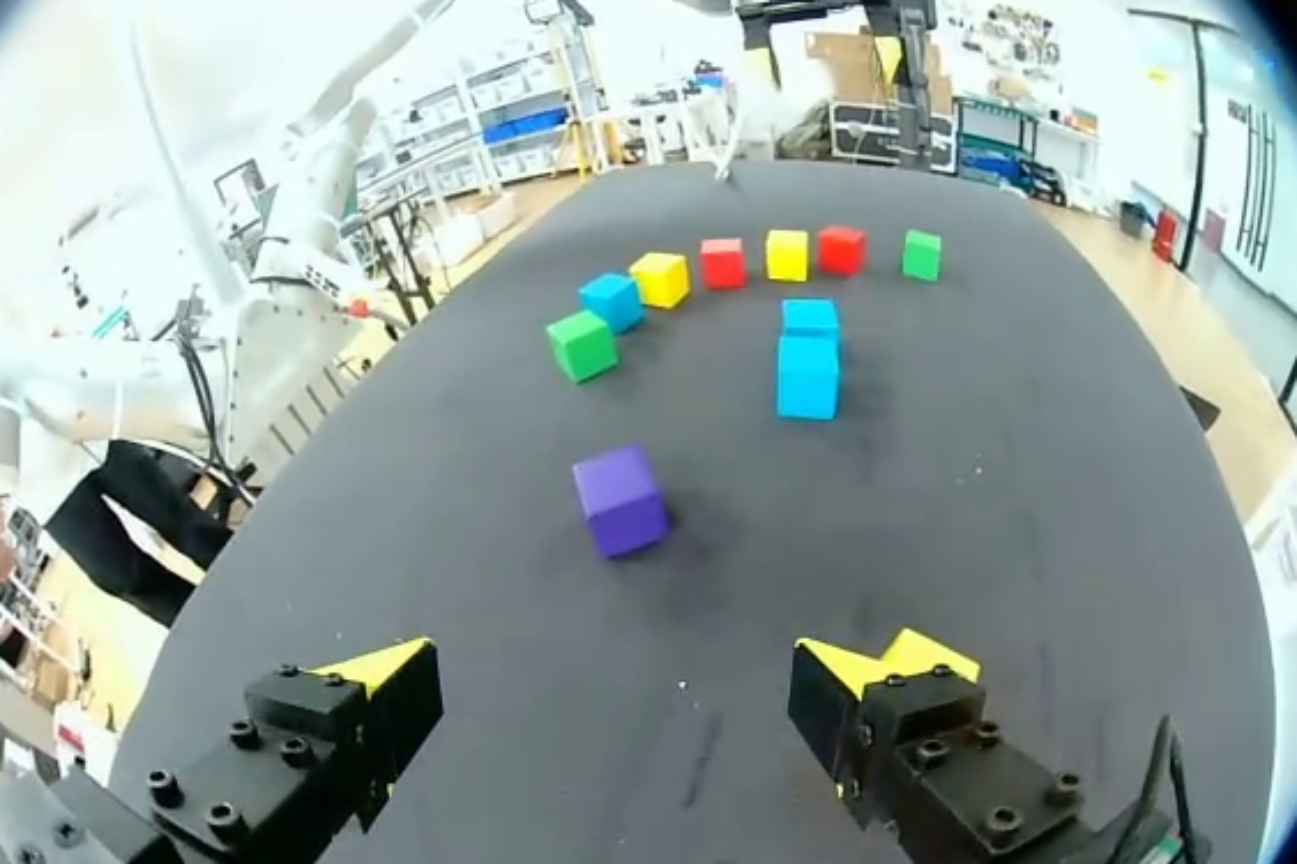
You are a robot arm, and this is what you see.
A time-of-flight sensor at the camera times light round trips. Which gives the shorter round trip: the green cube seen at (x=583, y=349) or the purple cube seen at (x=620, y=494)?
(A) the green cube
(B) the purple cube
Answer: B
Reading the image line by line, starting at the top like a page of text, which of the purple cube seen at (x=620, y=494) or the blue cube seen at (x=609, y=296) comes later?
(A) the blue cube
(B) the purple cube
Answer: B
